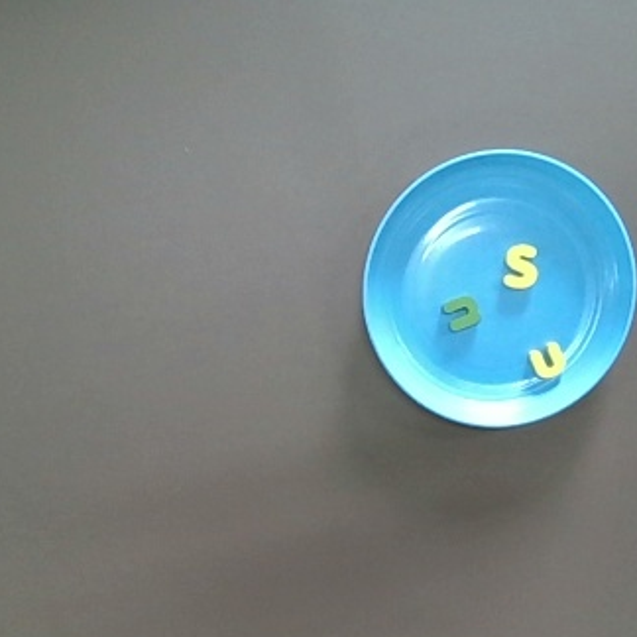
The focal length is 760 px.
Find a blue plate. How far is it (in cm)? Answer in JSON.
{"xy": [500, 260], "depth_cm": 55.9}
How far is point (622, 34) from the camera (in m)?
0.541
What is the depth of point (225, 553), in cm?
60.1
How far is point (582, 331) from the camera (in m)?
0.564
